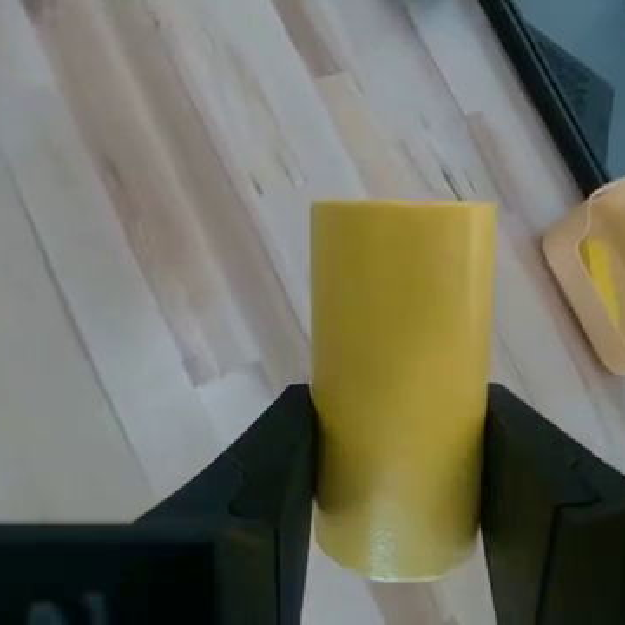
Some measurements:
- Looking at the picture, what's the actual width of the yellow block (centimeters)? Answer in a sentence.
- I'd estimate 2.8 cm.
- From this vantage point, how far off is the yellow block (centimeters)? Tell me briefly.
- 8.4 cm, roughly.
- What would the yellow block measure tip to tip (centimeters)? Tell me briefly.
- Probably 5.9 cm.
